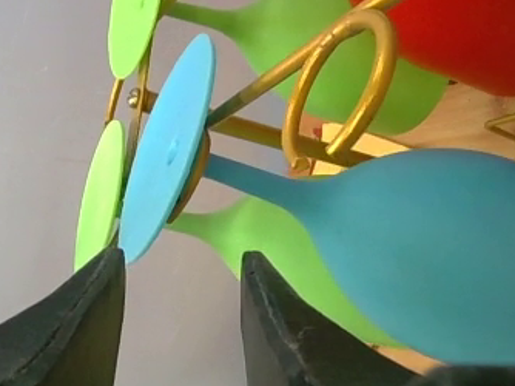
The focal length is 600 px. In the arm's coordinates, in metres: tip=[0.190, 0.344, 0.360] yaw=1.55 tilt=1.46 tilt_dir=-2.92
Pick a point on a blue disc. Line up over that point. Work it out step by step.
Blue disc: at (175, 125)
Where the gripper would land: (497, 314)
Error right in the picture ≈ -0.021 m
Error up in the picture ≈ 0.055 m
Picture right, in the arm's axes = (cos(yaw), sin(yaw)) = (cos(1.55), sin(1.55)) = (0.021, 1.000)
Picture up, in the arm's axes = (-sin(yaw), cos(yaw)) = (-1.000, 0.021)
Move = error right × picture right + error up × picture up = -0.021 × (0.021, 1.000) + 0.055 × (-1.000, 0.021) = (-0.055, -0.020) m
New position = tip + move = (0.190, 0.344) + (-0.055, -0.020) = (0.135, 0.324) m
Distance to move = √((-0.055)² + (-0.020)²) = 0.059 m
Already lined up (within 0.02 m)? 0.059 ≥ 0.02, so no
